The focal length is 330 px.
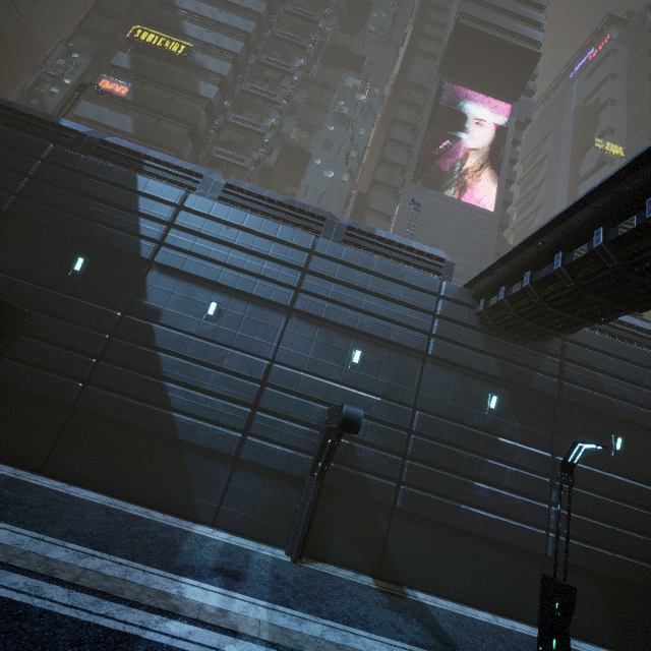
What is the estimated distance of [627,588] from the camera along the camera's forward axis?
12.3 meters

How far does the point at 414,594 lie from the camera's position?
1092 centimetres

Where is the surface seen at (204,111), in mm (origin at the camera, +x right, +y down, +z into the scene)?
(-10473, -18604, 28281)

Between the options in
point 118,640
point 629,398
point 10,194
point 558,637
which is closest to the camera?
point 118,640

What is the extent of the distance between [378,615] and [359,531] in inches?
116

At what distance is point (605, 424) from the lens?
46.0 ft

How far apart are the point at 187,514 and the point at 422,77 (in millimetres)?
47655

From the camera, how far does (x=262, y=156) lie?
28.1 meters

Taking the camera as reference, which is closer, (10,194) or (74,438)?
(74,438)

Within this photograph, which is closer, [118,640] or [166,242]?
[118,640]

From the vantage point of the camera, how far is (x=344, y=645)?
7039mm

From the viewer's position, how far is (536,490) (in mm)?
12648

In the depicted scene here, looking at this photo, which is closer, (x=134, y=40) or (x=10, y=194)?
(x=10, y=194)

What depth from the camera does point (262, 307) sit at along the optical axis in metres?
13.5

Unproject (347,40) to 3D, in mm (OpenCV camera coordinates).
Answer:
(2452, -31995, 36500)

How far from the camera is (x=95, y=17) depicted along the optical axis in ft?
101

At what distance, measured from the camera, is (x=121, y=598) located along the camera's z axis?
624cm

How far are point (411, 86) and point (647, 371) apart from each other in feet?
127

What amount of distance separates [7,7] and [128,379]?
48439mm

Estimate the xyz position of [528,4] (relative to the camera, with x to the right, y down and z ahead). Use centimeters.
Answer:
(2200, -3479, 3528)

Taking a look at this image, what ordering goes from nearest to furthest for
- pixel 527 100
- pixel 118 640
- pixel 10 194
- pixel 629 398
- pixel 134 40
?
1. pixel 118 640
2. pixel 10 194
3. pixel 629 398
4. pixel 134 40
5. pixel 527 100

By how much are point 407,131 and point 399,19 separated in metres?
14.6

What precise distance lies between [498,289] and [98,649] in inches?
580
